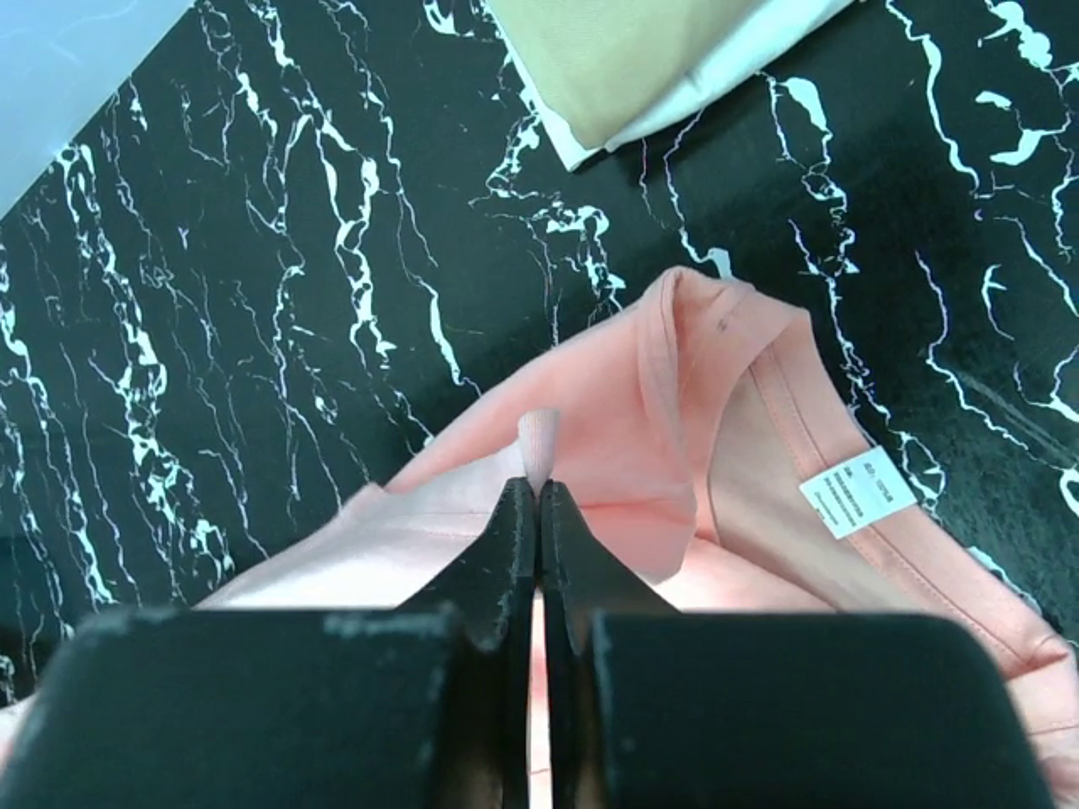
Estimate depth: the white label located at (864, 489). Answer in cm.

around 25.0 cm

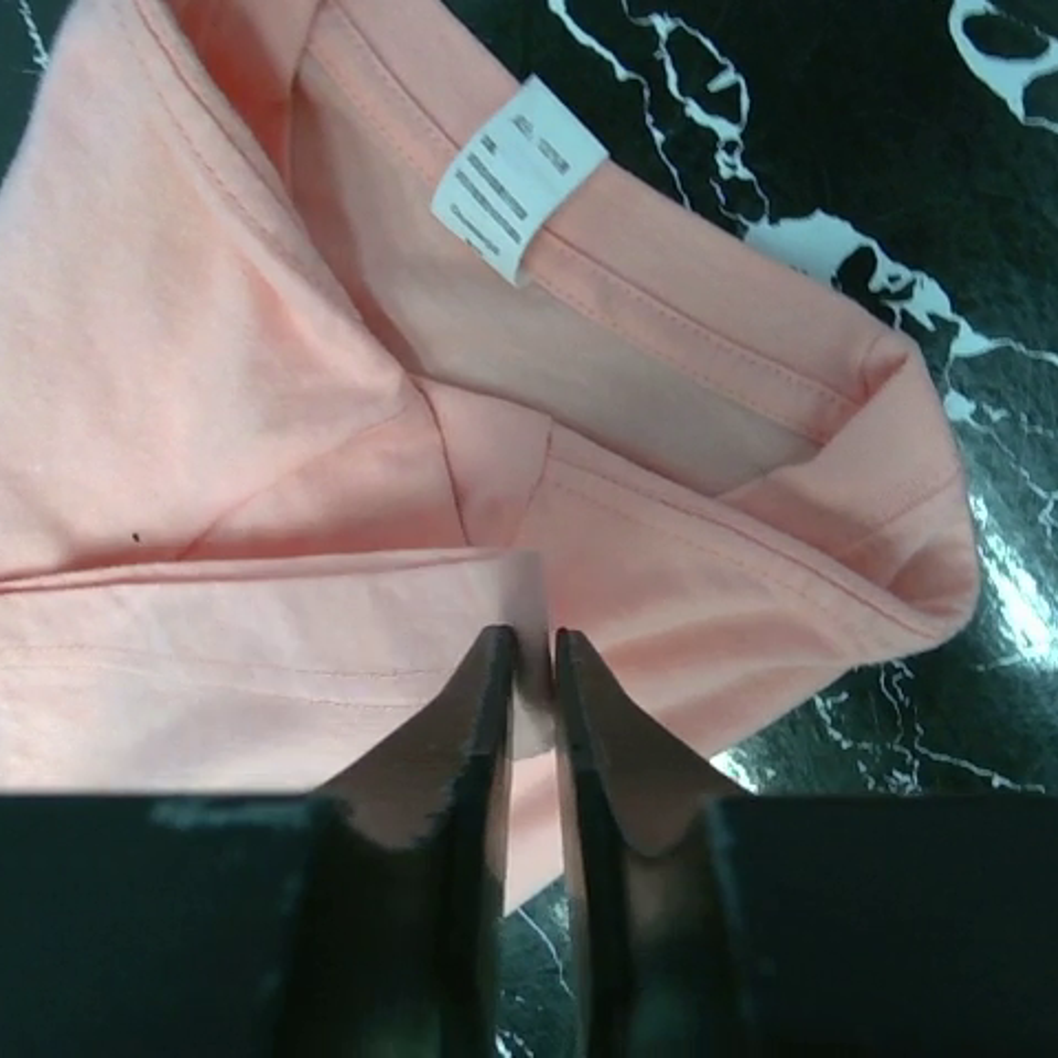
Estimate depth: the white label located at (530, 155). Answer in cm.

around 17.0 cm

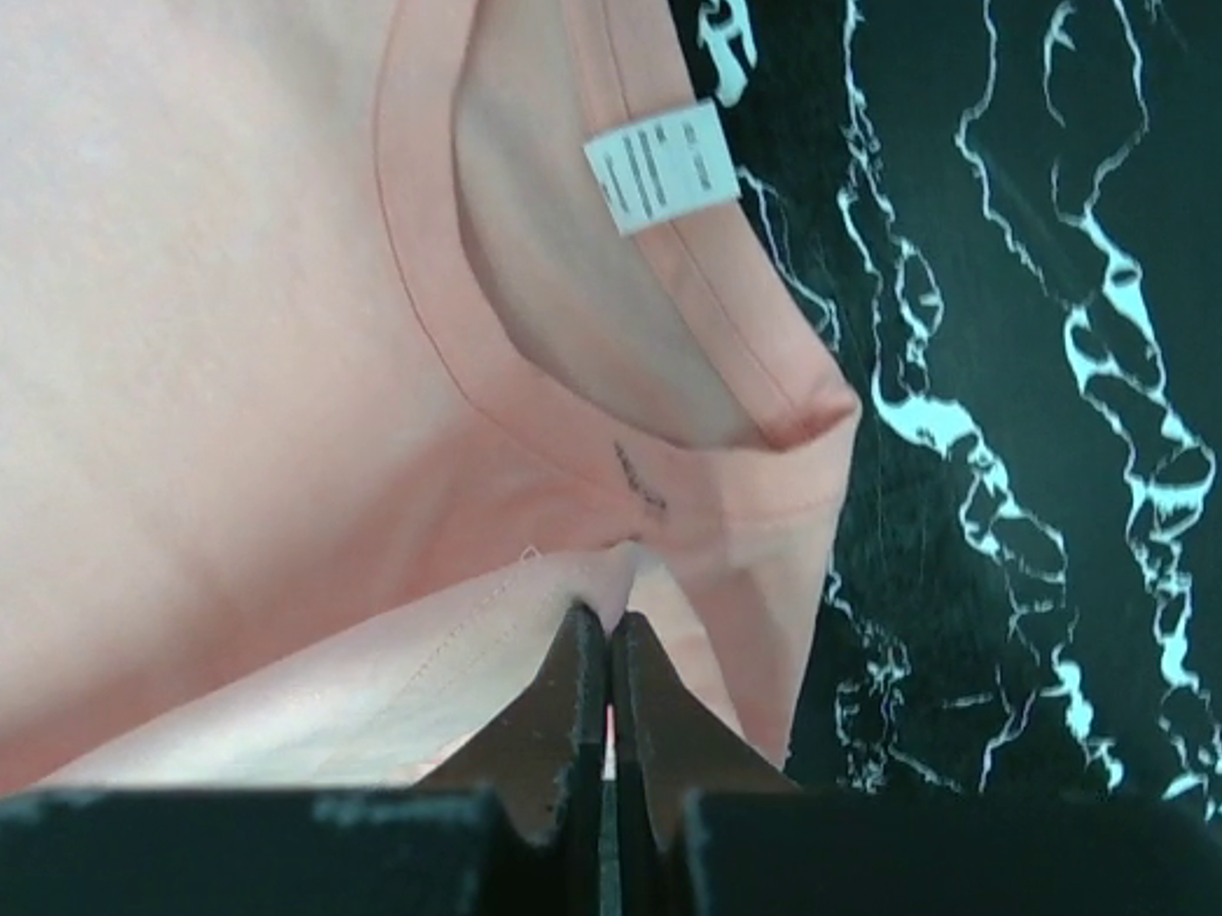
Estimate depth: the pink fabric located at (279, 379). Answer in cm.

around 26.1 cm

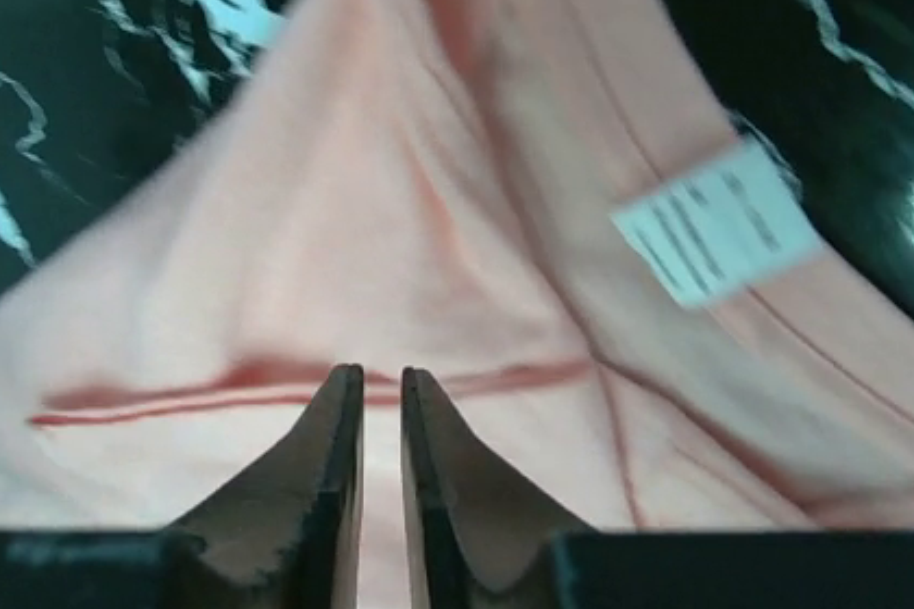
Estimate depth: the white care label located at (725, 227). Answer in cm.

around 17.9 cm

